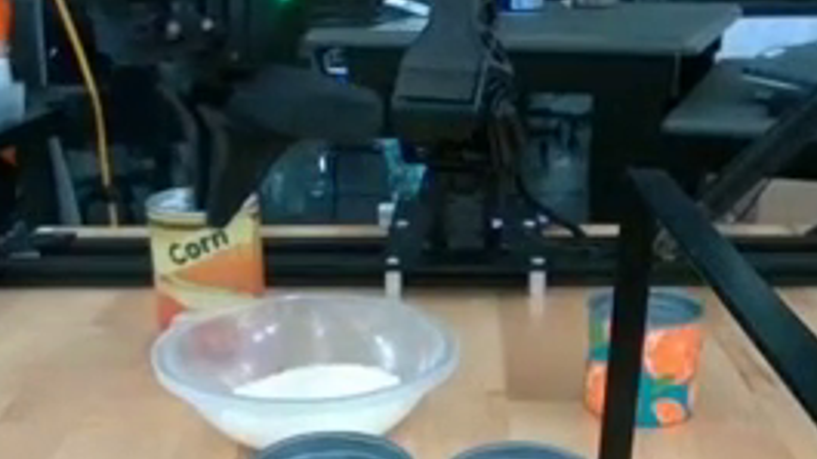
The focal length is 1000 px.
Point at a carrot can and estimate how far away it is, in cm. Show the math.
Position in the image: (205, 257)
Edges: (152, 260), (259, 249)
Size in the image = √((259 - 152)² + (260 - 249)²) = 108 px
Actual size ≈ 6.4 cm
Depth = focal length · actual size / size in the image = 1000 · 6.4 / 108 = 59.3 cm
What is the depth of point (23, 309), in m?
0.716
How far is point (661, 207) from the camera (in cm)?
24.2
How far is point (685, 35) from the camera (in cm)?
114.5
